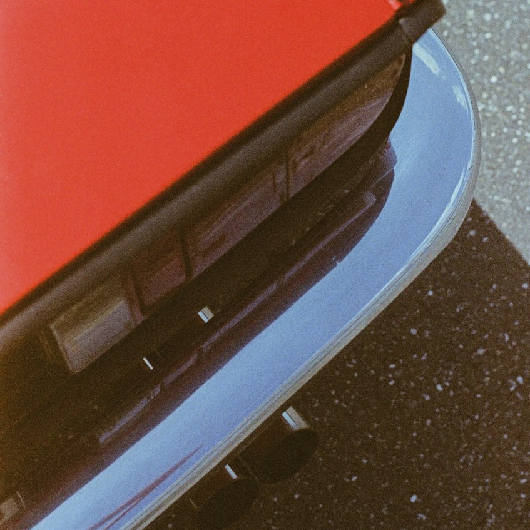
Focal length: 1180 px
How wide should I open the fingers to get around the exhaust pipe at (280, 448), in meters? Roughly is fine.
0.06 m

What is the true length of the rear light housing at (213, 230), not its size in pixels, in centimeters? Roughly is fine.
37 cm

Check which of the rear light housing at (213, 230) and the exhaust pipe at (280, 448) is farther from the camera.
the exhaust pipe

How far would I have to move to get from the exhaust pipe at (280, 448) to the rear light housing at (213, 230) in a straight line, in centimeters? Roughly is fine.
36 cm

